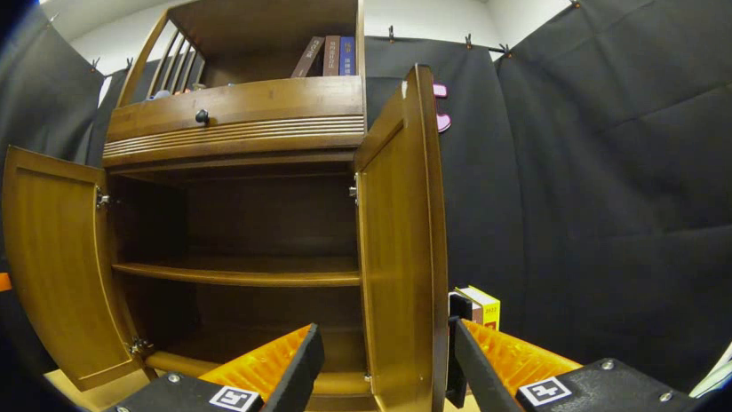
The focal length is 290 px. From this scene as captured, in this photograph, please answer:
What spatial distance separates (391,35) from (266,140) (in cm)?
100.8

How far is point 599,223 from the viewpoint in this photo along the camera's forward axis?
0.650 m

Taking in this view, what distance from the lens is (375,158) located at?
0.976ft

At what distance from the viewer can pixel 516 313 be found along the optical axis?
905 mm

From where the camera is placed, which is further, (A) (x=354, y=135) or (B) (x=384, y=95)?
(B) (x=384, y=95)

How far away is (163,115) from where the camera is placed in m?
0.428

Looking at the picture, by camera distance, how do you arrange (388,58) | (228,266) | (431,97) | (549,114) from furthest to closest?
(388,58)
(549,114)
(228,266)
(431,97)

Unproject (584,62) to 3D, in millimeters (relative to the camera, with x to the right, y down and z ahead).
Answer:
(743, -553, 636)

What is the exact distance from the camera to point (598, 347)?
556mm

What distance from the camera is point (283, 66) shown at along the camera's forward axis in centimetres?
84.1

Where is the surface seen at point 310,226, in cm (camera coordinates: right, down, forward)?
(-15.4, 6.6, 77.5)

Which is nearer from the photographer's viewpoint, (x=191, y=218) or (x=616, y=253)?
(x=616, y=253)

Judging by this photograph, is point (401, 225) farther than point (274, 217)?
No

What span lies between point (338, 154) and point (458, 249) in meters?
0.678

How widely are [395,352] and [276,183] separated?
0.654 metres

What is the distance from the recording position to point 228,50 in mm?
792

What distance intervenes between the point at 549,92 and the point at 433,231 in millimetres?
1065

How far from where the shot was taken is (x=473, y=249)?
3.096ft

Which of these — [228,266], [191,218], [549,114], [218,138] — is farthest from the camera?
[549,114]

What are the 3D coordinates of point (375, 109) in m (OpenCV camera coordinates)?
(0.031, -0.398, 0.982)

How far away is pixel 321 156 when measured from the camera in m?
0.440

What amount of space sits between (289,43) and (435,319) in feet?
3.315

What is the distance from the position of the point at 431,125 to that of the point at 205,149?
412 millimetres
